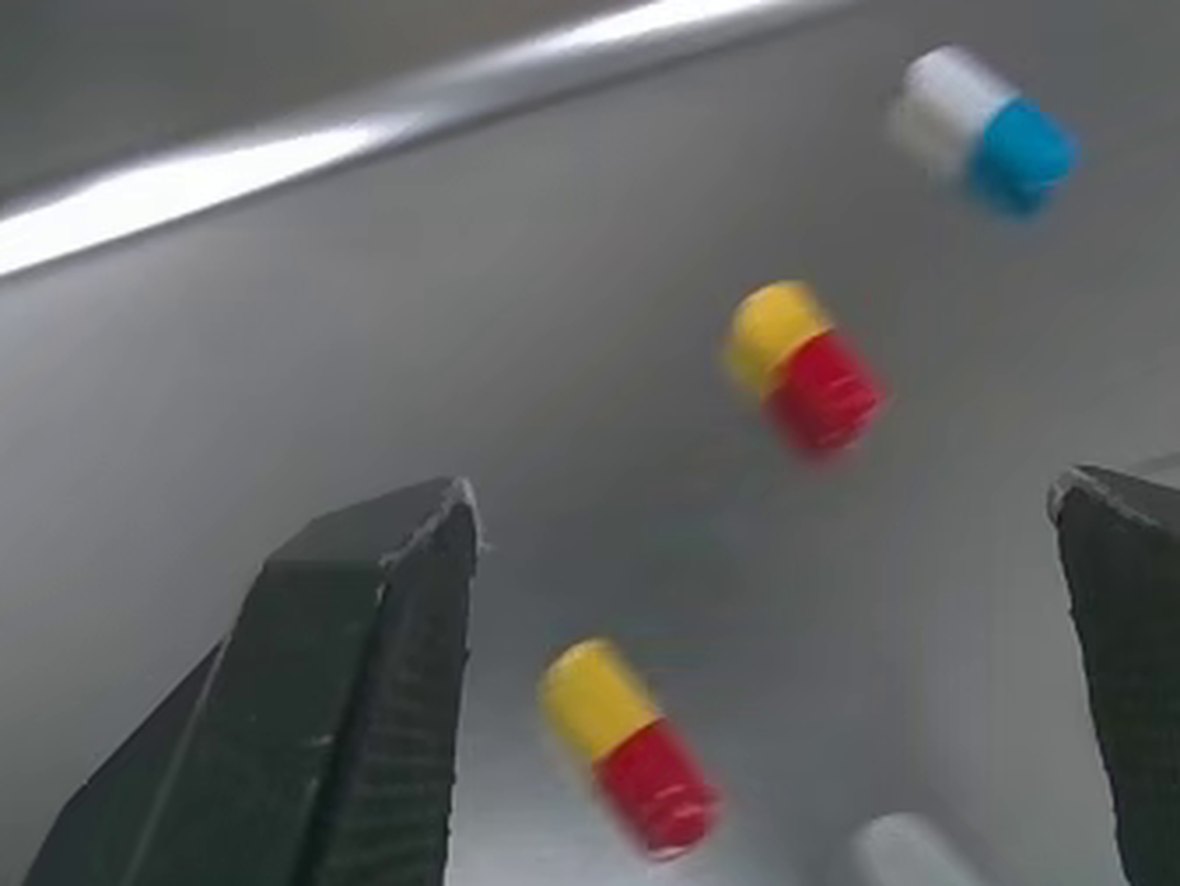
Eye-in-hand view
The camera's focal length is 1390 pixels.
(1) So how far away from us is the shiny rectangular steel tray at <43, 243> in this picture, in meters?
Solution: 0.142
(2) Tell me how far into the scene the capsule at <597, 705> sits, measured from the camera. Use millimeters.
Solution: 125
